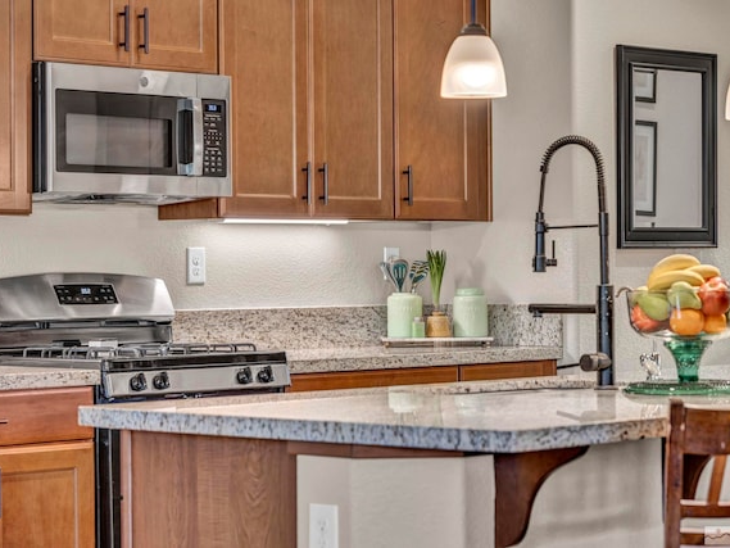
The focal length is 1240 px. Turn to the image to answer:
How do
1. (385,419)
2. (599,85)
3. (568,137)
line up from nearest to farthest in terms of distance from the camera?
(385,419) → (568,137) → (599,85)

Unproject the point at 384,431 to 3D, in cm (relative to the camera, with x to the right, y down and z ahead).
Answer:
(3, 24, 190)

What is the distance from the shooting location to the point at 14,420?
3.32 metres

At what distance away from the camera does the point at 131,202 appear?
4.15 m

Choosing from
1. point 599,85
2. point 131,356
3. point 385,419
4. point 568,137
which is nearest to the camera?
point 385,419

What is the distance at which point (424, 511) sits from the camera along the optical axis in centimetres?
196

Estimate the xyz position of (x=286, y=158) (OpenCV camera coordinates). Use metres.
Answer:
(-0.26, -0.39, 4.16)

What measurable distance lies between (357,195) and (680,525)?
2487mm

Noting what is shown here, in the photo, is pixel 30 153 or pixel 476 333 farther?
pixel 476 333

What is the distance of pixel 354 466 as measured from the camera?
1.99m

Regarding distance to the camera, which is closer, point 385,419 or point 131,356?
point 385,419

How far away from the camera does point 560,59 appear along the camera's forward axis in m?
4.47

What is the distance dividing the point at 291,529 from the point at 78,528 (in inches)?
54.7

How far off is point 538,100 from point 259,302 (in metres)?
1.25

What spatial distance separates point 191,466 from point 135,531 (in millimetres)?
187

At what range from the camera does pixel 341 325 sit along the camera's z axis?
15.2 ft

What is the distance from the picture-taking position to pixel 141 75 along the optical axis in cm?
389

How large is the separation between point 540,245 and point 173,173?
1507mm

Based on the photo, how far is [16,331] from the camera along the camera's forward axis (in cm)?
389

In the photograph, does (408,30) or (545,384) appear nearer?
(545,384)

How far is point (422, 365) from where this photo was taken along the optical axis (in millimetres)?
4097

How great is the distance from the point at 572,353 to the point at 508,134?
2.81 ft

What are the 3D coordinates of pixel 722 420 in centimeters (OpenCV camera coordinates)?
(55, 23, 191)
